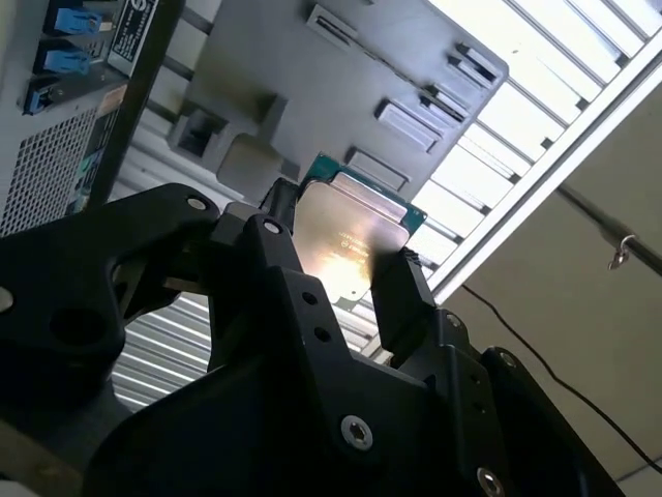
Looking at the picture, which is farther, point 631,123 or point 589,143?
point 631,123

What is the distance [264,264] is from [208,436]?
0.04 meters

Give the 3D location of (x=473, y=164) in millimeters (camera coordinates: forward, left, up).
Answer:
(376, -132, 77)

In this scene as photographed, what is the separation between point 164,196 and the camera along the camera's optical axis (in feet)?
0.33

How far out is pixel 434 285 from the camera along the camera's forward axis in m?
0.45

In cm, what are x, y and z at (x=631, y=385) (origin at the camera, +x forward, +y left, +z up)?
(176.2, -131.2, -60.0)

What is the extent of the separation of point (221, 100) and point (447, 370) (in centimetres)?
30.9

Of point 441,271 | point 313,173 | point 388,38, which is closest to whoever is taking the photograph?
point 313,173

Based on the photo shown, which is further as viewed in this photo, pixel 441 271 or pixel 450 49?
pixel 441 271

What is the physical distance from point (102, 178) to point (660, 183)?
1.54 m

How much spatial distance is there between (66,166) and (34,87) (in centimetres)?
10.4

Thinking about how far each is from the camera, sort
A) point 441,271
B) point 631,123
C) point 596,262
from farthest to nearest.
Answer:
point 596,262 > point 631,123 > point 441,271

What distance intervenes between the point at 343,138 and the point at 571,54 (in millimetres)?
196

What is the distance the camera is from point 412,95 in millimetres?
336

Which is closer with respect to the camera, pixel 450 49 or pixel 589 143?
pixel 450 49

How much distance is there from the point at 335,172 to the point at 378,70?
0.749 feet

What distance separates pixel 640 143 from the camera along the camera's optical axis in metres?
1.21

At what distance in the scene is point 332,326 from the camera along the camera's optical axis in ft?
0.27

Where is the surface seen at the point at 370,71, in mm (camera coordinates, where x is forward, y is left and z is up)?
(327, -33, 141)

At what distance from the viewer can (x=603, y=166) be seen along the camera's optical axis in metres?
1.24

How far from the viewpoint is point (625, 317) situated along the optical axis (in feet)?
5.03

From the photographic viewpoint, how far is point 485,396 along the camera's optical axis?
0.09m

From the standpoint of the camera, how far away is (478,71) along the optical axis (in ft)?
1.01
